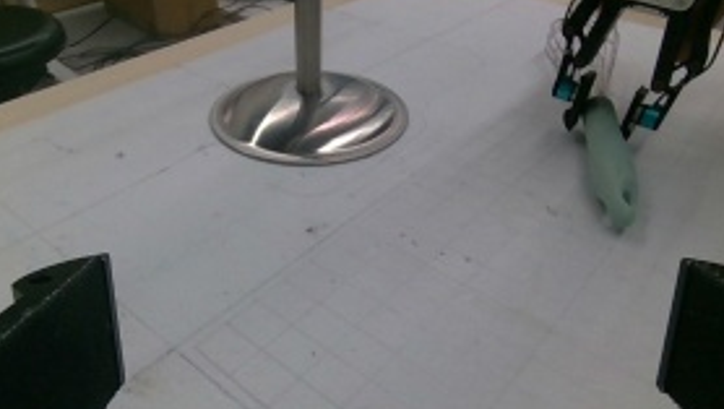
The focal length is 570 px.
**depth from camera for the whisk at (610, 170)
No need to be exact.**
About 366 mm from the camera.

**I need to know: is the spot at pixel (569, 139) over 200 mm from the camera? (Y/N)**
Y.

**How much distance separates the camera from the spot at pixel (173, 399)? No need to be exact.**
Somewhere near 231 mm.

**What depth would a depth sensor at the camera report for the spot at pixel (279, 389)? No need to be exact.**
I'd say 239 mm.

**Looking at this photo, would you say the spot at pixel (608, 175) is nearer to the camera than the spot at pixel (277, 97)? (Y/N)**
Y.

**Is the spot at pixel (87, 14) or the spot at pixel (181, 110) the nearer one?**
Looks like the spot at pixel (181, 110).

